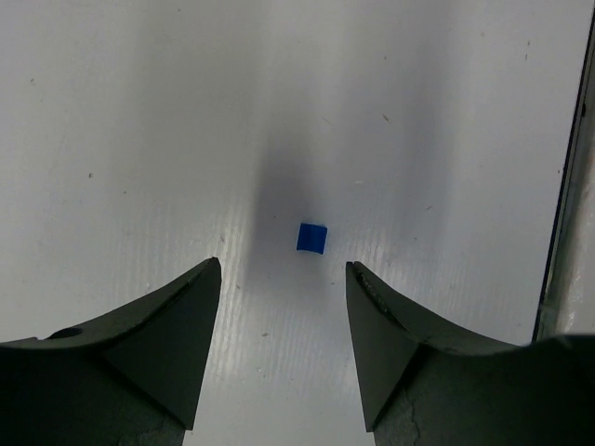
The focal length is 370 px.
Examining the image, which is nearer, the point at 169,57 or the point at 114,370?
the point at 114,370

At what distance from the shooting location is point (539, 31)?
0.674 feet

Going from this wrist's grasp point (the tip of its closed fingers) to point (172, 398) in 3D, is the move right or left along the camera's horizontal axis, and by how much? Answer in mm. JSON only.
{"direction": "left", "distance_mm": 27}

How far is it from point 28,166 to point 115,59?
83 mm

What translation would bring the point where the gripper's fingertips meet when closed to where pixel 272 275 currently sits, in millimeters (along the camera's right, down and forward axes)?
(-8, 12, 69)

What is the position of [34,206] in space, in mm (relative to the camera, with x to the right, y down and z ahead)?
(-157, -11, 216)

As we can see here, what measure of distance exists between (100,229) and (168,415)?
15.8cm

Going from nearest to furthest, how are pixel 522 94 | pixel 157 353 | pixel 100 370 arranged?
pixel 100 370 → pixel 157 353 → pixel 522 94

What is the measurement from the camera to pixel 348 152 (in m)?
0.212

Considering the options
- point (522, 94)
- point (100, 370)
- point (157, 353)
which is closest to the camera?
point (100, 370)

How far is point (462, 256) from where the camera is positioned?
216 millimetres

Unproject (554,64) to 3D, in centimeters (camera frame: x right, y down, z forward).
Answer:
(14.8, -9.2, 20.7)

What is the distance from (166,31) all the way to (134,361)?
0.198m

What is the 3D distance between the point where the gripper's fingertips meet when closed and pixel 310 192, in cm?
7.6

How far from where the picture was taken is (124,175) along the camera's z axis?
214 millimetres

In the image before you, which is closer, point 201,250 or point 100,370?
point 100,370

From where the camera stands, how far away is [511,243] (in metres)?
0.215

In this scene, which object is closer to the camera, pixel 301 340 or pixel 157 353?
pixel 157 353

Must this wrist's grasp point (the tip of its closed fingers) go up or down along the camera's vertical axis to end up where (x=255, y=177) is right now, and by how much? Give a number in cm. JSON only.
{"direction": "up", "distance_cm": 4.6}

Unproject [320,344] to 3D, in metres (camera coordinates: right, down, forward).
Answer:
(0.015, 0.073, 0.222)

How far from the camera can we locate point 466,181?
0.698 feet

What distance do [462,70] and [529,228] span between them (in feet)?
0.331

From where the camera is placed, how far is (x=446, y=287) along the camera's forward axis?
218mm

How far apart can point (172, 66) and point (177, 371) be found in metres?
0.176

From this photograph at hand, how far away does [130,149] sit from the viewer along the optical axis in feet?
0.698

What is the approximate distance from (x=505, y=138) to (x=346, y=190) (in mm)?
97

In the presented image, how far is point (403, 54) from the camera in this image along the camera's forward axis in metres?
0.207
